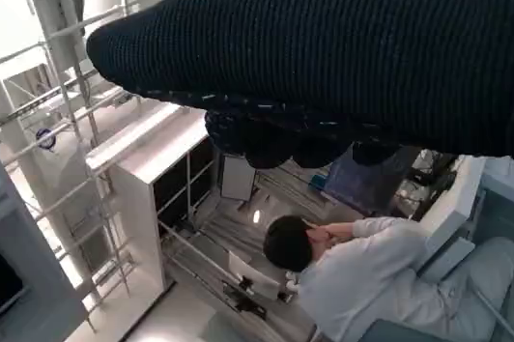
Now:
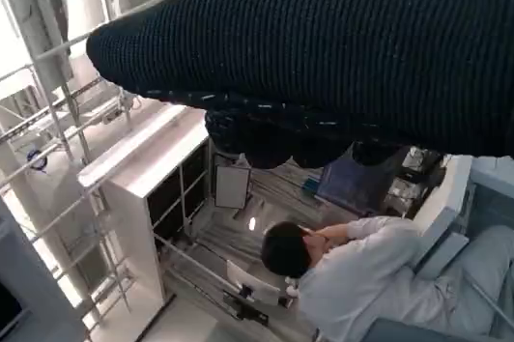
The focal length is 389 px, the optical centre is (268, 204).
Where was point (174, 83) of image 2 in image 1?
on the gripper
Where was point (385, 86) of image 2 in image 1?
on the gripper
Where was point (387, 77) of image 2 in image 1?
on the gripper
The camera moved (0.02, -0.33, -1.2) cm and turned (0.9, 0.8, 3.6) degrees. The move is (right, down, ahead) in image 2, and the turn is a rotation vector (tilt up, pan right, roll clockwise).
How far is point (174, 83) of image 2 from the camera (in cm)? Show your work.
In image 1: it moves with the camera, so can't triangulate
Depth ~ 7.9 cm
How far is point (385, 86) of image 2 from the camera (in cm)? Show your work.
In image 1: it moves with the camera, so can't triangulate
Depth ~ 6.3 cm
